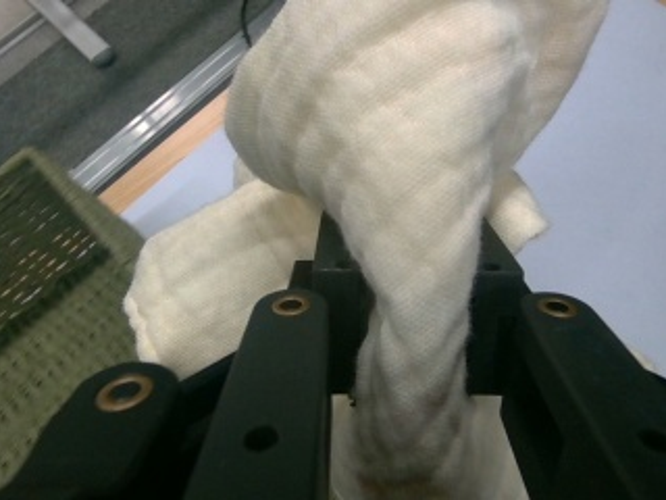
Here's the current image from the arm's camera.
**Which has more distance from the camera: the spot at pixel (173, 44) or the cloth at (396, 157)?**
The spot at pixel (173, 44), it's more distant.

